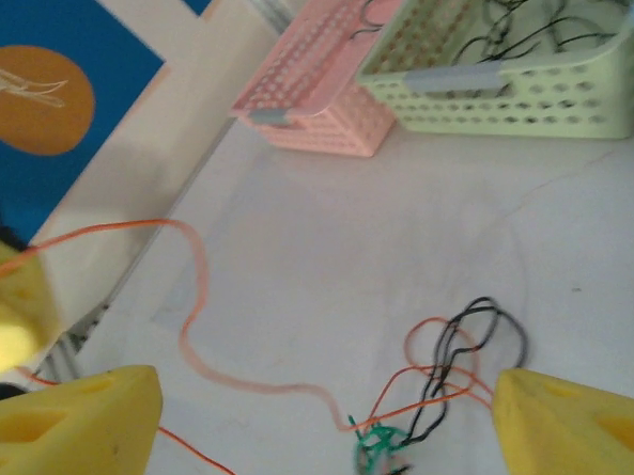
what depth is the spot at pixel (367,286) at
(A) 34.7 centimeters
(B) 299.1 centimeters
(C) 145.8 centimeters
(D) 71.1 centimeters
A
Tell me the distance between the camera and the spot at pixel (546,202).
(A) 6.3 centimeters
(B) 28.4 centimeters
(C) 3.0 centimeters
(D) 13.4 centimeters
B
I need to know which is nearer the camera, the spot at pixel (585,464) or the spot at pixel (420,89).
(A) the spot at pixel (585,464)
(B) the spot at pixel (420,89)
A
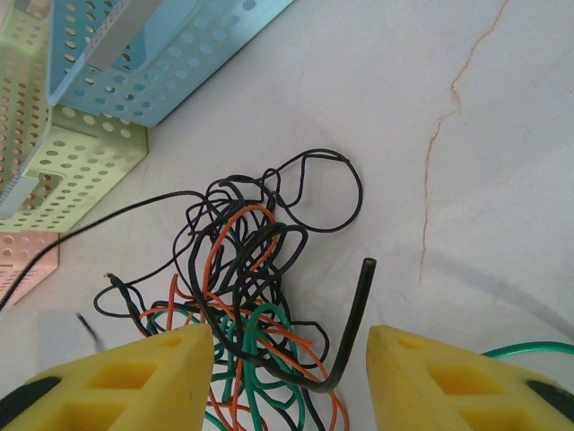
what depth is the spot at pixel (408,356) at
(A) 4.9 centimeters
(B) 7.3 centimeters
B
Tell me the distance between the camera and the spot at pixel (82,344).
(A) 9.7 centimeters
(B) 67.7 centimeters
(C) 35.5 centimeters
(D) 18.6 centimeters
C
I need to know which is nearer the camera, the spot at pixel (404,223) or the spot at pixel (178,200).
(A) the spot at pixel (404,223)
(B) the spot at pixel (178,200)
A
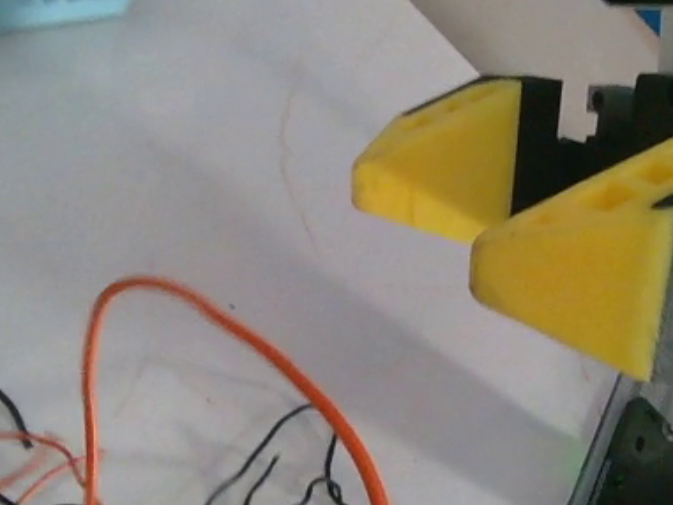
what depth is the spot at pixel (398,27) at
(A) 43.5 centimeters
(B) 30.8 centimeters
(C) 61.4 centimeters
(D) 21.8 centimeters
C
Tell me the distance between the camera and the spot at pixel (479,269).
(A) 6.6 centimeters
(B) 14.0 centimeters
B
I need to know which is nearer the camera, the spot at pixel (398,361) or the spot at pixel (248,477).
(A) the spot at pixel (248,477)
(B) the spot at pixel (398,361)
A
